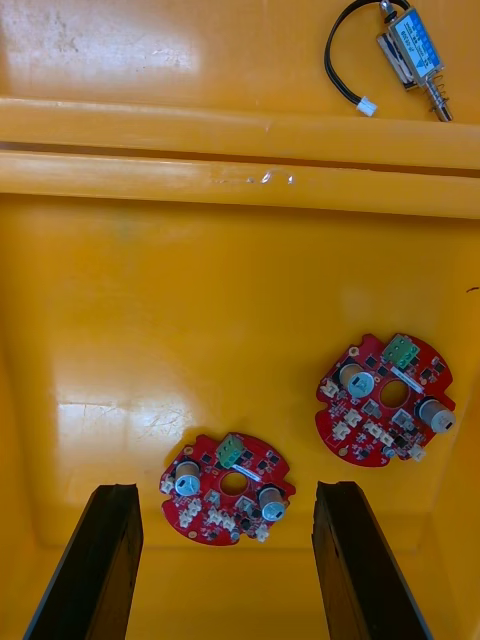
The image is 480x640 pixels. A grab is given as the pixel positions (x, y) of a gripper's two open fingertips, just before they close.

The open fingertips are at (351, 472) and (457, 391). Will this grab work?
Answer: Yes

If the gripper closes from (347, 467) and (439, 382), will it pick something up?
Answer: Yes

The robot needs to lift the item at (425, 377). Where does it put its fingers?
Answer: [[305, 439], [435, 438]]

